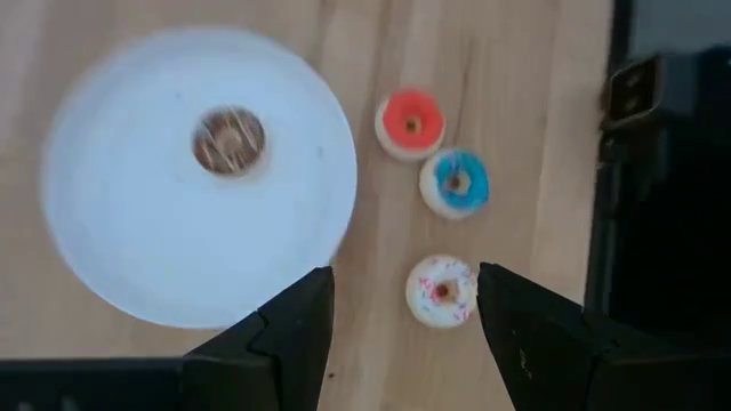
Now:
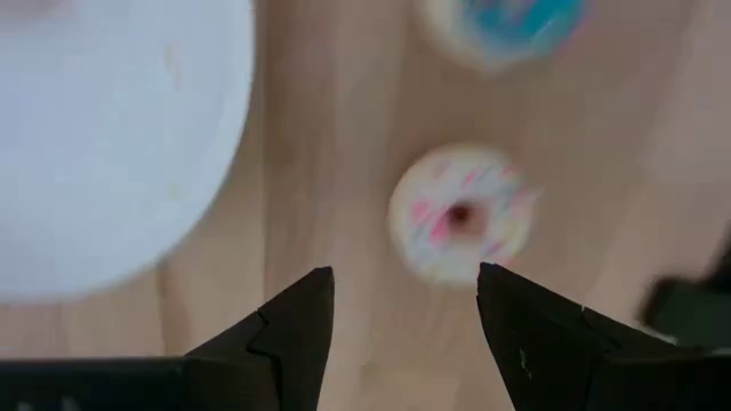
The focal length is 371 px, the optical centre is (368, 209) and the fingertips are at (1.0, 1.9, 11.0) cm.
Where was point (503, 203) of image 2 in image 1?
[464, 281]
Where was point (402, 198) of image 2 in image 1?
[413, 277]
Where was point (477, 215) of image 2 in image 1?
[452, 288]
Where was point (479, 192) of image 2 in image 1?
[452, 274]
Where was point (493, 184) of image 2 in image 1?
[459, 270]
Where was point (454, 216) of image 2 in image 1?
[439, 291]
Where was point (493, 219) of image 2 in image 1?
[460, 290]
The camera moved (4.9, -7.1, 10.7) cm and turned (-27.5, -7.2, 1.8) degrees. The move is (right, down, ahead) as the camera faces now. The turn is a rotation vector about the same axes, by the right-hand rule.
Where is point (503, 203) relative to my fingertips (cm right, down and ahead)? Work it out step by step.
Same point in image 1: (464, 281)
Lens distortion: small
Without the rotation = (464, 281) rotated by (27.5, 7.2, -1.8) degrees = (519, 94)
Parallax in y = 94 − 203 = -109 px
Pixels from centre = 94 − 209 = -115 px
Depth = (focal length × move down − pixels from centre × move ahead) ÷ parallax = (371 × (-7.1) − (-115) × 10.7) ÷ (-109) = (-2634.1 − (-1230.5)) ÷ (-109) = -1403.6 ÷ (-109) = 12.9 cm
Right of the camera = (x − centre x) × depth ÷ focal length = (503 − 368) × 12.9 ÷ 371 = 4.7 cm
Down from the camera = (y − centre y) × depth ÷ focal length = (203 − 209) × 12.9 ÷ 371 = -0.2 cm
Offset = (right, down, depth) − fingertips = (4.7, -0.2, 12.9) − (1.0, 1.9, 11.0) = (3.7, -2.1, 1.9) cm
If I closed now, would that point be between the fingertips? no
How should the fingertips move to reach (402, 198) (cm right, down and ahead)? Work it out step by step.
Same point in image 1: (413, 277)
Lens distortion: small
Without the rotation = (413, 277) rotated by (27.5, 7.2, -1.8) degrees = (464, 92)
Parallax in y = 92 − 198 = -106 px
Pixels from centre = 92 − 209 = -117 px
Depth = (focal length × move down − pixels from centre × move ahead) ÷ parallax = (371 × (-7.1) − (-117) × 10.7) ÷ (-106) = (-2634.1 − (-1251.9)) ÷ (-106) = -1382.2 ÷ (-106) = 13.0 cm
Right of the camera = (x − centre x) × depth ÷ focal length = (402 − 368) × 13.0 ÷ 371 = 1.2 cm
Down from the camera = (y − centre y) × depth ÷ focal length = (198 − 209) × 13.0 ÷ 371 = -0.4 cm
Offset = (right, down, depth) − fingertips = (1.2, -0.4, 13.0) − (1.0, 1.9, 11.0) = (0.2, -2.3, 2.0) cm
If I closed now, would that point be between the fingertips? no
